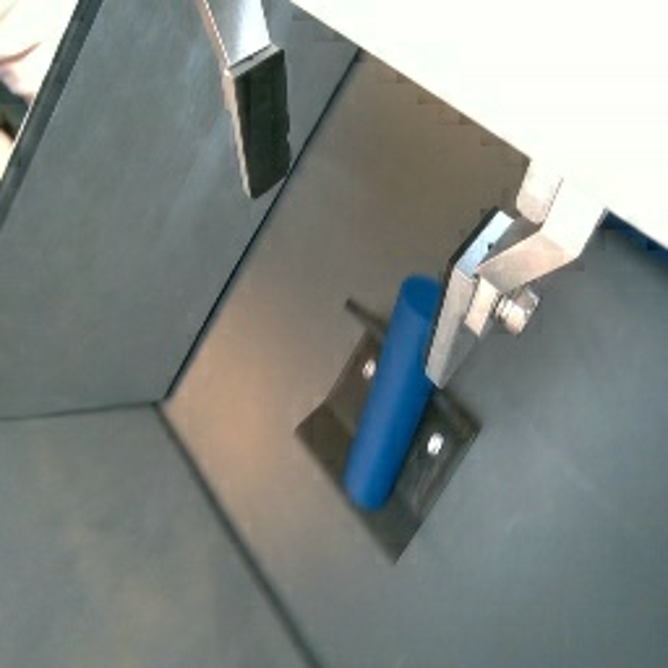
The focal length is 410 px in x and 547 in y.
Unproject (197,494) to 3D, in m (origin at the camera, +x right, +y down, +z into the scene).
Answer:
(-0.139, 0.129, 0.435)

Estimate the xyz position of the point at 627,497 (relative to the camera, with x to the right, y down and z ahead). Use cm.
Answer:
(22.1, 9.0, 29.6)

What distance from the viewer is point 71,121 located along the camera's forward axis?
0.384 m

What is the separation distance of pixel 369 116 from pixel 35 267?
358mm

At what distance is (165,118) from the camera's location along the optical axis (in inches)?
15.62

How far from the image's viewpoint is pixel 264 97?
0.137 m

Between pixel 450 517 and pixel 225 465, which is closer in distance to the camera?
pixel 450 517

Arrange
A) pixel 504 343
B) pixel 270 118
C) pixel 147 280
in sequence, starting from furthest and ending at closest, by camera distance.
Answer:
1. pixel 147 280
2. pixel 504 343
3. pixel 270 118

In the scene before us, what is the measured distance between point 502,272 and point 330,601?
1.096 ft

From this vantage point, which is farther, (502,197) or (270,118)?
(502,197)

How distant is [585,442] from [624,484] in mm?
32

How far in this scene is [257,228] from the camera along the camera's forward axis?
442 millimetres

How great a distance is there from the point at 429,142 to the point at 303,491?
10.93 inches

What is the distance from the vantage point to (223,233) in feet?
1.426

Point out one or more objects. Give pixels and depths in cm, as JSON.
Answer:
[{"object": "blue cylinder peg", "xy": [395, 392], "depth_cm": 27.3}]

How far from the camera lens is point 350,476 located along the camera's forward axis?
332mm

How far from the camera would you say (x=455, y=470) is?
13.54 inches

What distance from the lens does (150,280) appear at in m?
0.435
